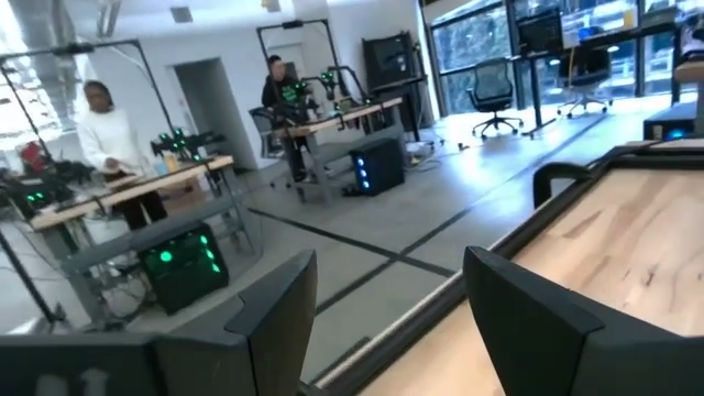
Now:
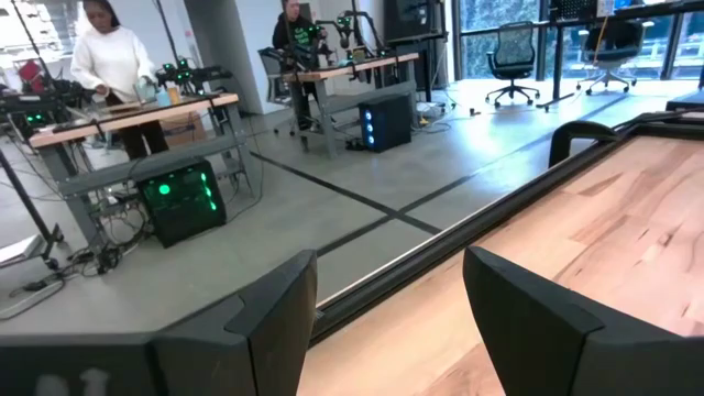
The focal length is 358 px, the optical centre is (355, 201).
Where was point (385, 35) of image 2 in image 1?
[368, 84]
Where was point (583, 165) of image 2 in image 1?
[565, 206]
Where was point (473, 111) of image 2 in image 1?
[462, 146]
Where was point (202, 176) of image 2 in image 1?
[203, 239]
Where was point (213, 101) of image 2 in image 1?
[209, 165]
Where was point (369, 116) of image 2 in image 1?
[361, 162]
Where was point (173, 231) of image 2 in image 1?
[176, 298]
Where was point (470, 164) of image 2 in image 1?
[465, 198]
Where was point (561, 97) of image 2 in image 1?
[544, 123]
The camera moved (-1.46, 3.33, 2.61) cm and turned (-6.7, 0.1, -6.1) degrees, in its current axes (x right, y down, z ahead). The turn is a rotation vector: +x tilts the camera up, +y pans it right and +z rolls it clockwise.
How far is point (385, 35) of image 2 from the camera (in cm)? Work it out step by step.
Same point in image 1: (368, 84)
Lens distortion: small
With the camera's turn undone = (368, 84) rotated by (6.7, -0.1, 6.1) degrees = (383, 38)
Disparity in y = 38 − 35 = 3 px, too small to triangulate
Depth ≈ 373.0 cm
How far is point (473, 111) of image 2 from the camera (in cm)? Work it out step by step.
Same point in image 1: (462, 146)
Lens distortion: small
With the camera's turn undone = (462, 146) rotated by (6.7, -0.1, 6.1) degrees = (471, 114)
Disparity in y = 114 − 111 = 3 px, too small to triangulate
Depth ≈ 428.9 cm
